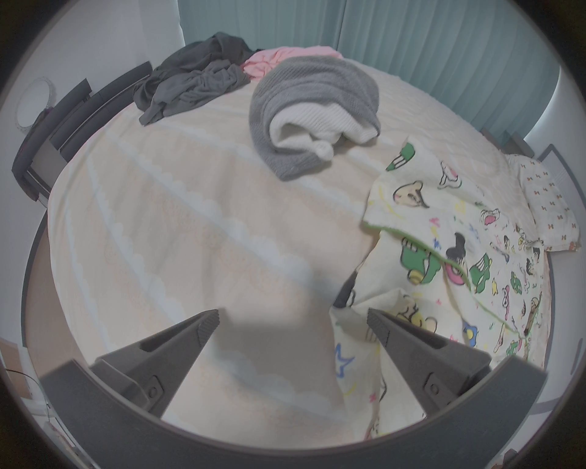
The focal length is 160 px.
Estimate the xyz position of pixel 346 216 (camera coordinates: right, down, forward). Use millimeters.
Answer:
(48, -16, 135)

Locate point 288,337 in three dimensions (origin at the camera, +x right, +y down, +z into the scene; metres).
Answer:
(-0.003, 0.068, 0.093)

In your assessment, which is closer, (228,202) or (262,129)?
(228,202)

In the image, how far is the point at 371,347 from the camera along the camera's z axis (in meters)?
0.083

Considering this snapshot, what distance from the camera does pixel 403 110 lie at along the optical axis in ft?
0.904

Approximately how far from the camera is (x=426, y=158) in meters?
0.113

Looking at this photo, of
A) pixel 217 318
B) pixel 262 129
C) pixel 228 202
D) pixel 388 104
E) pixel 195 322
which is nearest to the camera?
pixel 195 322

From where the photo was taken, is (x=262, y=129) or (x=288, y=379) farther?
(x=262, y=129)

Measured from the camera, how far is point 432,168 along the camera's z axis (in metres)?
0.115

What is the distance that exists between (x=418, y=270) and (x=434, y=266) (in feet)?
0.064

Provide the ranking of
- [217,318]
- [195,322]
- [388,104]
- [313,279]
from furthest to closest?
1. [388,104]
2. [313,279]
3. [217,318]
4. [195,322]

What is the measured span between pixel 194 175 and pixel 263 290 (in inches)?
5.37

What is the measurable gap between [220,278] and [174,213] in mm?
78

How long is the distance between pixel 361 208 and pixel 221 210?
0.415ft

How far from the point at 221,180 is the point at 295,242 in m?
0.095

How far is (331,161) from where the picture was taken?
0.532 ft

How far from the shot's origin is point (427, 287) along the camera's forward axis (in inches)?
4.11

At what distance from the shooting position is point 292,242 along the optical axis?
0.401 feet

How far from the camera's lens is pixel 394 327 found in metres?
0.062

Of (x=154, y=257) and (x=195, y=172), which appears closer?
(x=154, y=257)

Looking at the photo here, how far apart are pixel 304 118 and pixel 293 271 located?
127 mm

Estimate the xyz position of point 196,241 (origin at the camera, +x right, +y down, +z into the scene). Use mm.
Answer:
(-77, 5, 115)

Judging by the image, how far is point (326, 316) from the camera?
0.331 ft
